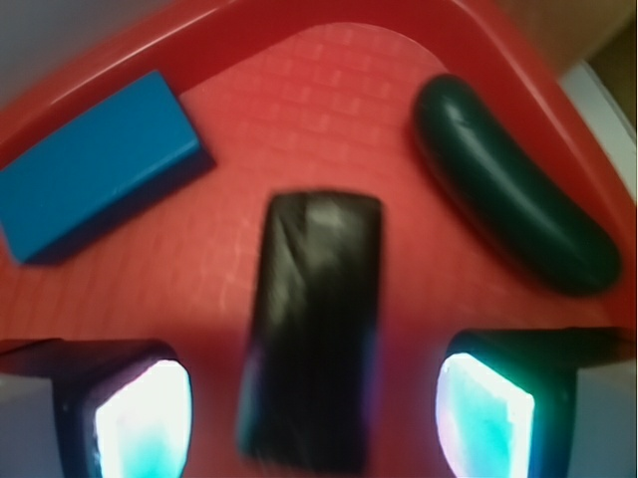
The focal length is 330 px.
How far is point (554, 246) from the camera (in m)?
0.08
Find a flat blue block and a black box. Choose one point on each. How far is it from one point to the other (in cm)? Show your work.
Flat blue block: at (96, 174), depth ≈ 8.8 cm
Black box: at (314, 329), depth ≈ 5.6 cm
Difference across the image ≈ 6.8 cm
Depth difference = 8.8 - 5.6 = 3.2 cm
Distance = sqrt(difference across the image^2 + depth difference^2) = sqrt(6.8^2 + 3.2^2) = 7.5 cm
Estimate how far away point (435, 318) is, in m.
0.10
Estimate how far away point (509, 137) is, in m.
0.08
